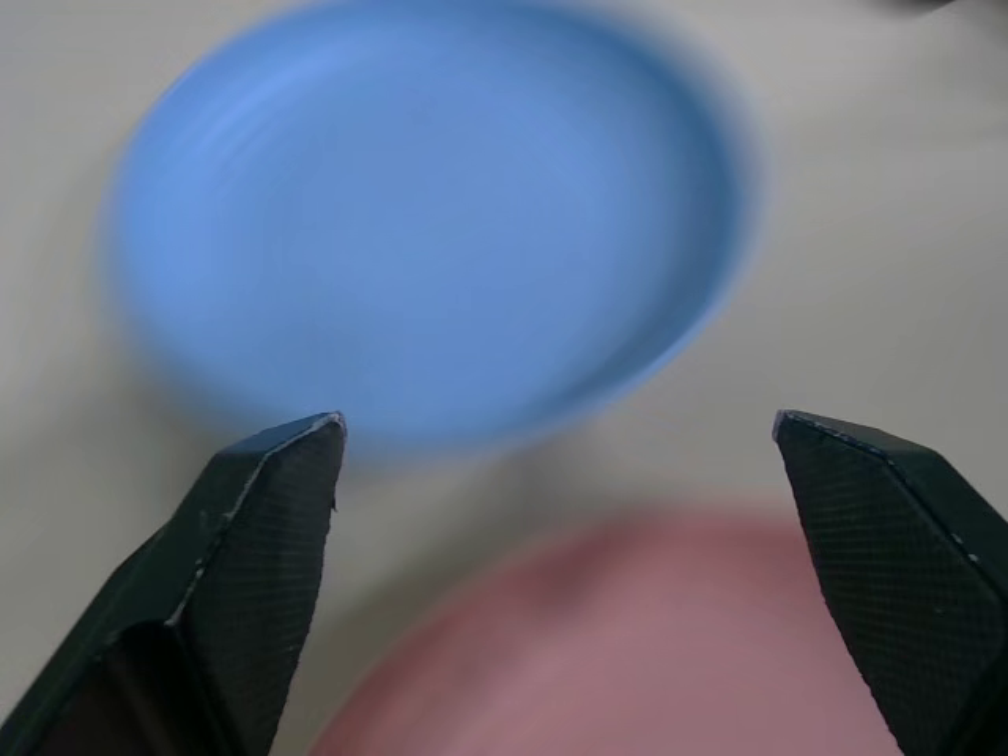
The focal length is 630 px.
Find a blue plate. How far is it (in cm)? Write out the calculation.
Pixel: (426, 219)
Endpoints: (114, 226), (747, 226)
Span in the image = 747 − 114 = 633 px
Actual span ≈ 18.9 cm
Depth = focal length × actual span / span in the image = 630 × 18.9 / 633 = 18.8 cm
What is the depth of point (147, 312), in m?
0.17
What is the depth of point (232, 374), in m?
0.17
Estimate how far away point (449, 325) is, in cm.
17.8
